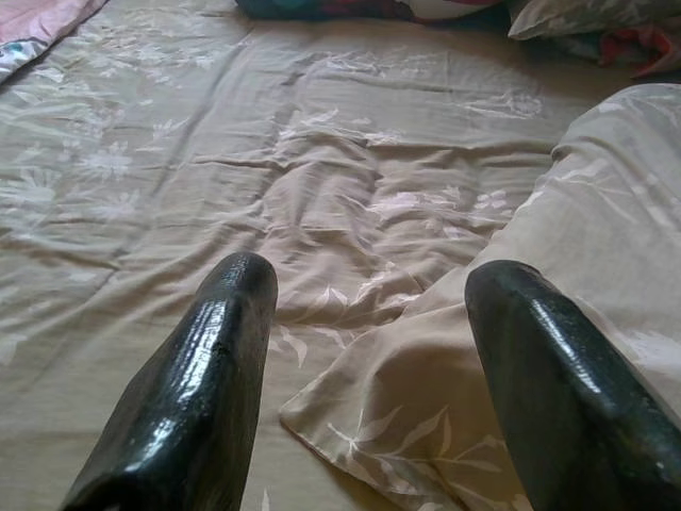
Query: Tell me if pixel (635, 28) is beyond 40 cm from the camera. Yes or no?
Result: Yes.
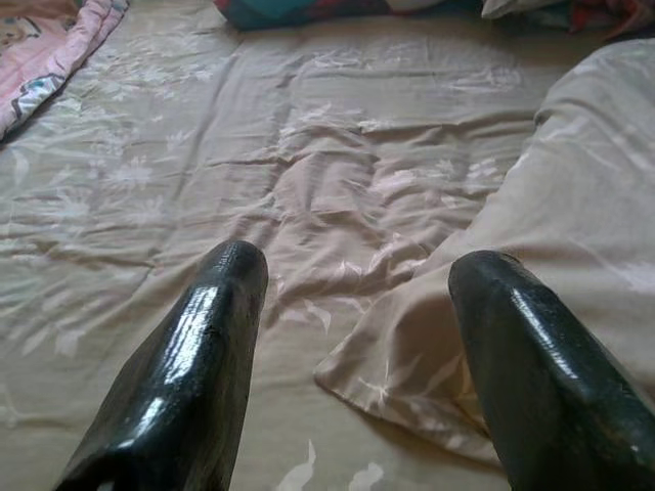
Query: Tell me if pixel (565, 148) is beyond 20 cm from the camera. Yes or no?
Result: Yes.
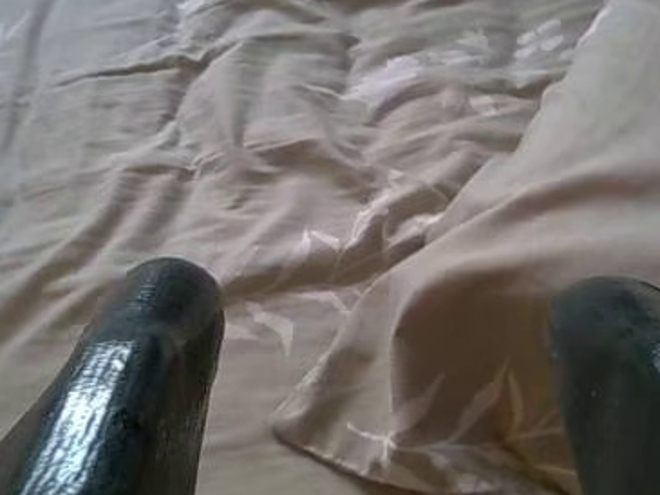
Query: Tell me if pixel (416, 165) is beyond 41 cm from the camera. Yes or no?
Result: Yes.
